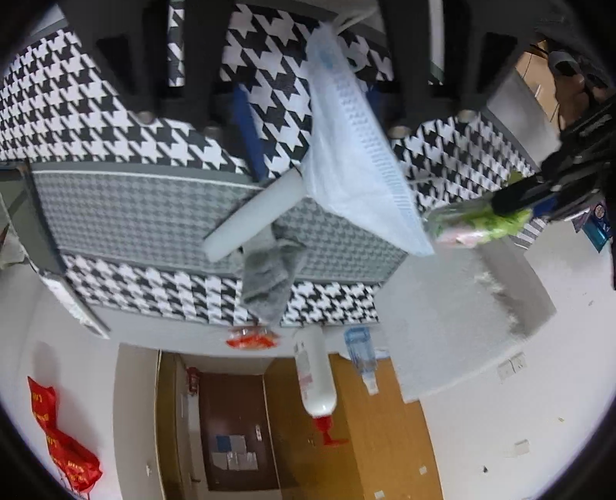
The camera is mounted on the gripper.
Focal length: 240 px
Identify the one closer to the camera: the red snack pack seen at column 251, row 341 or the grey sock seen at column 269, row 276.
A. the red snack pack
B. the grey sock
B.
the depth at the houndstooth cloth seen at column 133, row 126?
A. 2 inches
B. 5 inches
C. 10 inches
B.
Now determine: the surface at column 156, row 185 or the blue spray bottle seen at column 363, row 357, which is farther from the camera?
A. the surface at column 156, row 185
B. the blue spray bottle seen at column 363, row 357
B.
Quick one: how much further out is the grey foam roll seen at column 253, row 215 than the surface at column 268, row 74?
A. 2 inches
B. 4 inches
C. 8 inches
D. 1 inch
A.
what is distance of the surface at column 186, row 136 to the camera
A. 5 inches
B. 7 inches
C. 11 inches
A.
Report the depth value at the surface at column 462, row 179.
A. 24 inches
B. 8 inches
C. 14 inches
B.
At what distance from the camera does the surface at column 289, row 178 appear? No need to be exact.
6 inches.
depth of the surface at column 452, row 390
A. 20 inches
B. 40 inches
B.
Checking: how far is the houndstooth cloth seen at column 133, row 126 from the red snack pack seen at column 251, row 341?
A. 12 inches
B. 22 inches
A.
